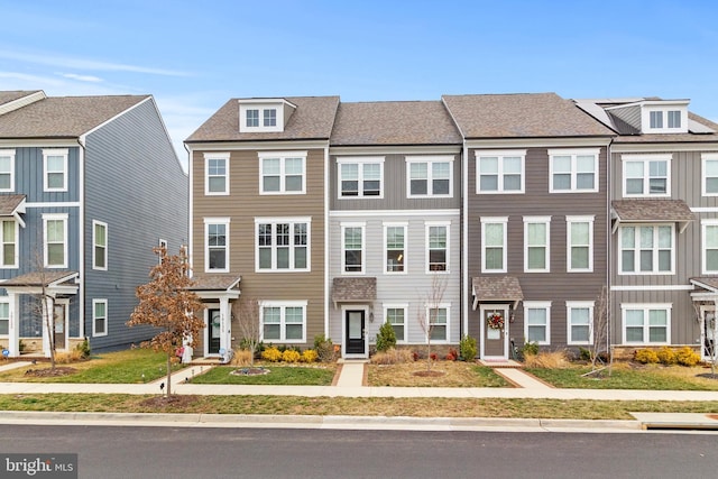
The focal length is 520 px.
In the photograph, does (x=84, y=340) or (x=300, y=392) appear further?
(x=84, y=340)

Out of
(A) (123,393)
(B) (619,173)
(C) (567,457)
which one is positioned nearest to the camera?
(C) (567,457)

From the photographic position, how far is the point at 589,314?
21922 millimetres

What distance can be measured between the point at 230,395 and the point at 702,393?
13448mm

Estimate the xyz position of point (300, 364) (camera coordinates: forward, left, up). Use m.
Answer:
(20.61, 2.32, -4.91)

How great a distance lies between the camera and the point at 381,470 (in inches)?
349

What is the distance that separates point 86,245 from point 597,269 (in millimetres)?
22056

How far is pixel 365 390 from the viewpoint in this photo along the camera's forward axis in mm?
14961

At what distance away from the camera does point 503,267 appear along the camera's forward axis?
22.2 meters

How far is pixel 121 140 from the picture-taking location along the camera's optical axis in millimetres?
26328

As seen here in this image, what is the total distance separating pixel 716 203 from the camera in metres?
22.3

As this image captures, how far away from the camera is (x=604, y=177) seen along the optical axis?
21969 mm

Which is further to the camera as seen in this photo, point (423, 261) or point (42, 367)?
point (423, 261)

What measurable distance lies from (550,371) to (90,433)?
47.7 feet

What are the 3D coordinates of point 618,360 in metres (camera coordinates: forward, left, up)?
(21.44, -10.65, -4.97)

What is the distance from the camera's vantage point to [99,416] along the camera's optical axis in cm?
1223

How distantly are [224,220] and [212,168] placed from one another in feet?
7.67

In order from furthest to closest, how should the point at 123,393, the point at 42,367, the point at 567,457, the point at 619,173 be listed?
the point at 619,173, the point at 42,367, the point at 123,393, the point at 567,457

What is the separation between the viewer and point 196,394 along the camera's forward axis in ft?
47.1

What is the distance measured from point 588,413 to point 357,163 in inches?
551

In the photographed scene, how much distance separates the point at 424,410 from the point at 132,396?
7.71 meters

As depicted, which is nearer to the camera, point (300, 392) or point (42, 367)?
point (300, 392)

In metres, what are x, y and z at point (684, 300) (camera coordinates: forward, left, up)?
(22.05, -13.75, -2.56)
